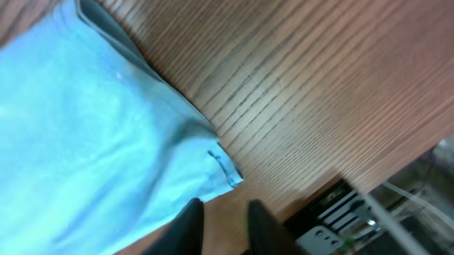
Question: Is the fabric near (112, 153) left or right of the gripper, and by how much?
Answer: left 9.2 centimetres

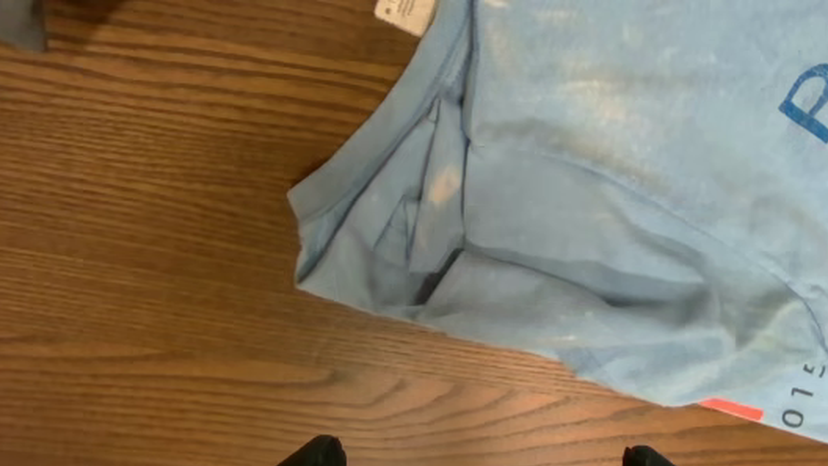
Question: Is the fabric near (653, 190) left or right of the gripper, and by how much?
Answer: right 8.2 centimetres

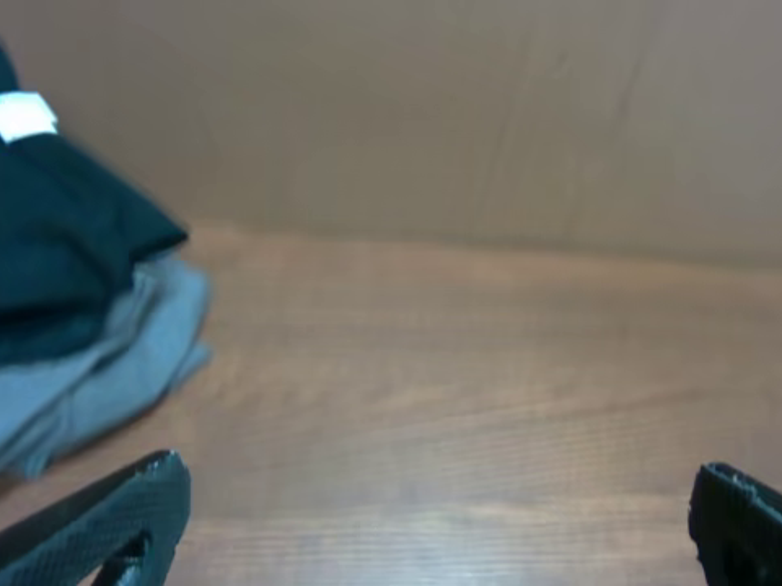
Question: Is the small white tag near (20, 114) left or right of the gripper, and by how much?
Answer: left 30.0 centimetres

